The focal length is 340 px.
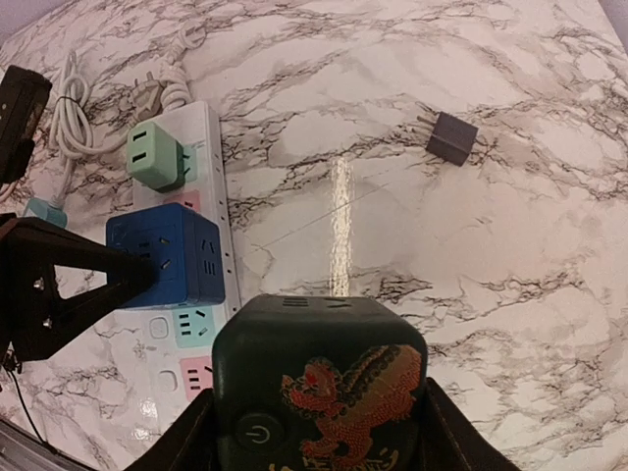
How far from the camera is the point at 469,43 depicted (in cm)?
27.5

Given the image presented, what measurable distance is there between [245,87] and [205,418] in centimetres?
29.6

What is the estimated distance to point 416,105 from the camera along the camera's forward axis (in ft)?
0.89

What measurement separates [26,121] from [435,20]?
1.173 ft

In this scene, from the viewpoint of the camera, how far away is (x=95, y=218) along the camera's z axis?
0.30 meters

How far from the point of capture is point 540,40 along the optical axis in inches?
10.40

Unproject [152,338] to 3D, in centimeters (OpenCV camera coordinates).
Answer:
(-11.9, 8.1, 23.5)

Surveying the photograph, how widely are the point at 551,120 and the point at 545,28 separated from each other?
0.13 meters

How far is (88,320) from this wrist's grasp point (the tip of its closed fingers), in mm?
129

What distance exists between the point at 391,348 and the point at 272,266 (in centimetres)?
19.0

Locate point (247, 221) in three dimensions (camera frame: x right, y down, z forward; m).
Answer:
(-0.047, -0.009, 0.273)

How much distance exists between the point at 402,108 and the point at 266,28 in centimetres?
17.2

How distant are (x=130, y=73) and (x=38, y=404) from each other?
0.41m

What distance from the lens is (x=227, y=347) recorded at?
0.257ft

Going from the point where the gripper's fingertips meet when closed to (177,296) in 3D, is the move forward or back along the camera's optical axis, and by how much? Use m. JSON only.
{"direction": "forward", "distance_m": 0.083}

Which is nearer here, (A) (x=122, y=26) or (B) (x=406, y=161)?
(B) (x=406, y=161)

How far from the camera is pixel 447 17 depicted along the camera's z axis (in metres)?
0.28

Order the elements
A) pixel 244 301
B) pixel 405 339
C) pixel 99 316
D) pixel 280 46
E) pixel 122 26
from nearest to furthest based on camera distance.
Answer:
pixel 405 339, pixel 99 316, pixel 244 301, pixel 280 46, pixel 122 26

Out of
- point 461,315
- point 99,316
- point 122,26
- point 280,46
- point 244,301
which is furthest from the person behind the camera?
point 122,26

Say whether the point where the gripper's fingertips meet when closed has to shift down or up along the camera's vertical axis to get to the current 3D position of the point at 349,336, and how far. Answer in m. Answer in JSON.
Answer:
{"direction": "up", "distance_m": 0.027}

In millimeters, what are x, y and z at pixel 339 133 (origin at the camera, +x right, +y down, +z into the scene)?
(28, -83, 276)

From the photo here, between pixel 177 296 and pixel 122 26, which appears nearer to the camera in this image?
pixel 177 296

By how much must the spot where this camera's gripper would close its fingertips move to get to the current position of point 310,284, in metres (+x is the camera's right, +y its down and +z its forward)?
(0.002, -0.013, 0.161)

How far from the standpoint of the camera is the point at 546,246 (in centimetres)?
22.9

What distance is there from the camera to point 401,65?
0.28 metres

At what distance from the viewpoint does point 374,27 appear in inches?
11.60

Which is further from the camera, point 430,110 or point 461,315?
point 430,110
